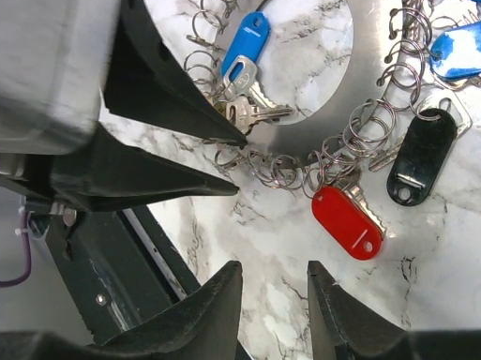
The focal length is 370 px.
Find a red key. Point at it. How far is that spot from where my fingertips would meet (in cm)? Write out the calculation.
Where the fingertips would meet: at (273, 269), depth ≈ 14.9 cm
Red key: at (347, 222), depth ≈ 20.1 cm
Ahead = object depth - fingertip depth = 20.1 - 14.9 = 5.2 cm
Right of the fingertips ≈ 3.8 cm
Down from the fingertips ≈ -1.8 cm
Straight-line distance = sqrt(ahead^2 + right^2 + down^2) = sqrt(5.2^2 + 3.8^2 + (-1.8)^2) = 6.7 cm
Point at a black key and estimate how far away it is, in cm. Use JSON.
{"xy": [421, 157], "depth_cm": 17.7}
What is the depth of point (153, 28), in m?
0.142
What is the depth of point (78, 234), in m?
0.383
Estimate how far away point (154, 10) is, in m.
0.304
